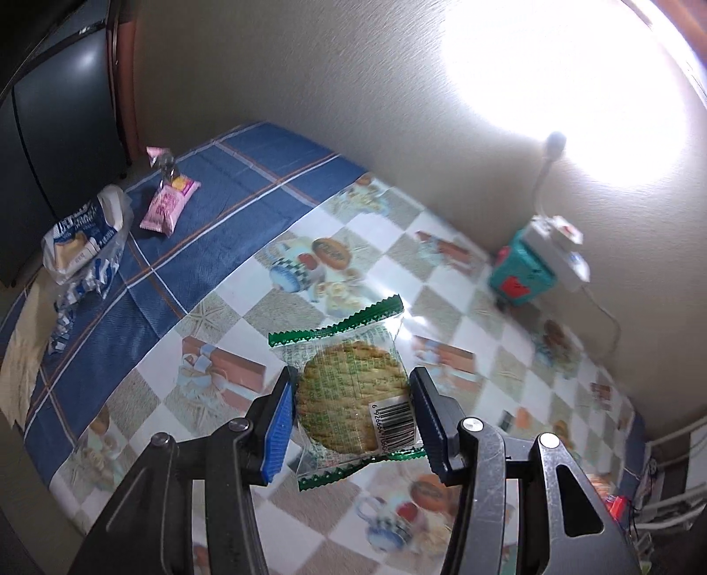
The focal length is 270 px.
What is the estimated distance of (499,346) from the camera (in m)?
0.331

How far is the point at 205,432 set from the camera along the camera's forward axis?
20.2cm

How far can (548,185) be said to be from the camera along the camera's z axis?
27.9cm

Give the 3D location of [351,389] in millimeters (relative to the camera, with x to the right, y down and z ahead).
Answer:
(-1, 34, 105)

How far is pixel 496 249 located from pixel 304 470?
1.419ft

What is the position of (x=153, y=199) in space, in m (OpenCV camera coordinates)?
(-0.256, -0.134, 0.261)

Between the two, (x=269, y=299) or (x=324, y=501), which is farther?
(x=269, y=299)

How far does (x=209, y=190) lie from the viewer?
0.339 meters

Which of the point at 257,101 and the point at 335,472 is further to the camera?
the point at 257,101

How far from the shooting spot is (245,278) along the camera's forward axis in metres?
0.288

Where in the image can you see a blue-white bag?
(84, 239)

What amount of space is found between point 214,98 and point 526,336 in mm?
856

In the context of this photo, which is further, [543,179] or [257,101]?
[257,101]

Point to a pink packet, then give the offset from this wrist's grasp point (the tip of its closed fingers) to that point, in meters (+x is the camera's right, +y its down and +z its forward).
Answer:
(170, 204), offset (-0.233, -0.163, 0.144)

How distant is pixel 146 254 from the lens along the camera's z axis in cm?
26.7

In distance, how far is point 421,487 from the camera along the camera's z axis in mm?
223

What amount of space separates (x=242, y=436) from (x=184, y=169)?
1.513 feet

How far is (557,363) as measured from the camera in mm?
345

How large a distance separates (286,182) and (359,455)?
0.391m
